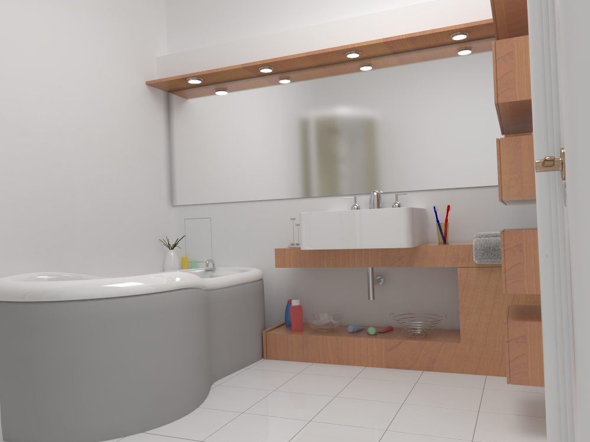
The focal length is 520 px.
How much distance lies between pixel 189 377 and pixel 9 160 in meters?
1.51

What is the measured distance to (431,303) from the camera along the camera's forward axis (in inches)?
129

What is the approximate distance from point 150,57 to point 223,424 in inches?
108

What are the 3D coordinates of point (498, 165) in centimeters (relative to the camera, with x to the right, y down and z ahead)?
(79, -22, 204)

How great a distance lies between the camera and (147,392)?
7.28ft

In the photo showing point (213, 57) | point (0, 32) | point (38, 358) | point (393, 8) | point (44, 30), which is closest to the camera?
point (38, 358)

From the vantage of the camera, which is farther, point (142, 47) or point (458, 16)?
point (142, 47)

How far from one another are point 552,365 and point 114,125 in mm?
3090

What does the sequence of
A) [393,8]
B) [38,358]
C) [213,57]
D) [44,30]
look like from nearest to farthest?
[38,358], [44,30], [393,8], [213,57]

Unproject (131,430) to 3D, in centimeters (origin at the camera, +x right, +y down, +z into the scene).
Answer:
(-68, 87, 218)

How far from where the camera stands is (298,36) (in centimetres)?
348

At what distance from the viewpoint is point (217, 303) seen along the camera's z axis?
2.94 metres

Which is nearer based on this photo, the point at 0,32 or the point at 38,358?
the point at 38,358

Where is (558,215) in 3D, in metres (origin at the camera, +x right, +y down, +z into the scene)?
(0.57, -0.01, 1.12)

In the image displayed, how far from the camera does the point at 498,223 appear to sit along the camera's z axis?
3.13 meters

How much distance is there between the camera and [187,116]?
157 inches

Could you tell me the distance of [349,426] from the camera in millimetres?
2178

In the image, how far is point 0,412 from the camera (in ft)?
7.14

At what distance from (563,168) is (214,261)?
3.12 meters

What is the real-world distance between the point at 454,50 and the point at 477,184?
2.75 feet

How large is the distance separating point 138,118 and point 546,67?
10.2ft

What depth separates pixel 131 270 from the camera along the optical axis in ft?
11.8

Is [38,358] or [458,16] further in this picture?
[458,16]
